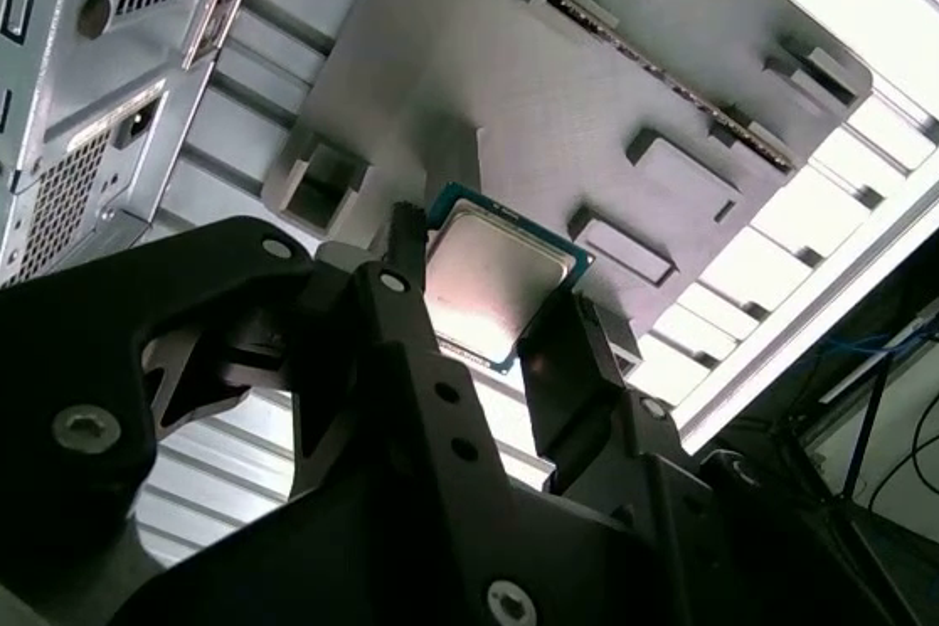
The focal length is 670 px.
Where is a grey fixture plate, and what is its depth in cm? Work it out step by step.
Location: (443, 44)
Edge pixels: (344, 29), (760, 159)
Size in pixels = sqrt((760 - 344)**2 + (159 - 29)**2) = 436 px
Physical size ~ 19.4 cm
Depth = focal length * physical size / size in pixels = 670 * 19.4 / 436 = 29.8 cm
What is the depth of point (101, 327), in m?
0.078
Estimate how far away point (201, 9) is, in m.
0.234
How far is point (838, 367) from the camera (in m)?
1.373
